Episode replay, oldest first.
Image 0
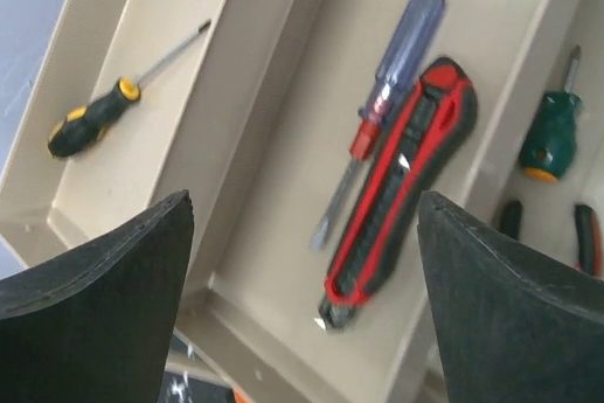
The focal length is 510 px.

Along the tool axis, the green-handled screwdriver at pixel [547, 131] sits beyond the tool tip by 13.5 cm.
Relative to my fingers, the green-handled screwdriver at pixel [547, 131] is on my right.
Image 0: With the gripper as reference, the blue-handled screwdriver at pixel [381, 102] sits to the right.
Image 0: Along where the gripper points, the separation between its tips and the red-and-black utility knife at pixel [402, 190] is 6.8 cm.
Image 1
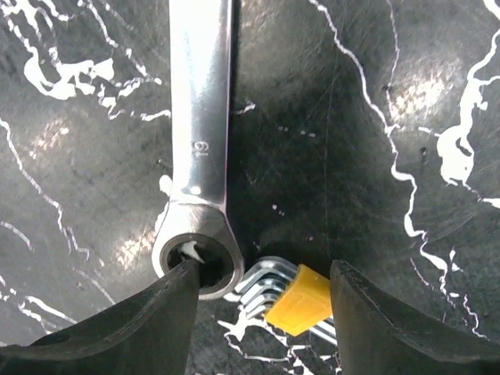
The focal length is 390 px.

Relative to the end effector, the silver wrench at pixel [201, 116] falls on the left.
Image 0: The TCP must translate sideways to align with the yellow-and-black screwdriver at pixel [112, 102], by 12.7 cm left.
